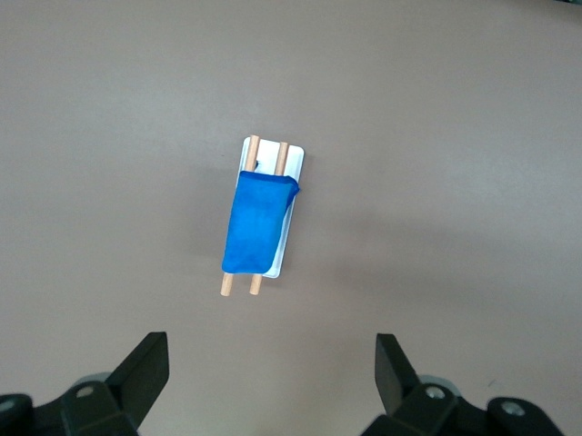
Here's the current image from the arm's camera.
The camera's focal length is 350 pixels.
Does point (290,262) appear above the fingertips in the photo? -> yes
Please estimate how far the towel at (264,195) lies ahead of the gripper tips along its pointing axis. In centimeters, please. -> 35.0
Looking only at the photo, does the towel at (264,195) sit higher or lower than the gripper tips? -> higher
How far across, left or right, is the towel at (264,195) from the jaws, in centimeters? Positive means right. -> -3.3
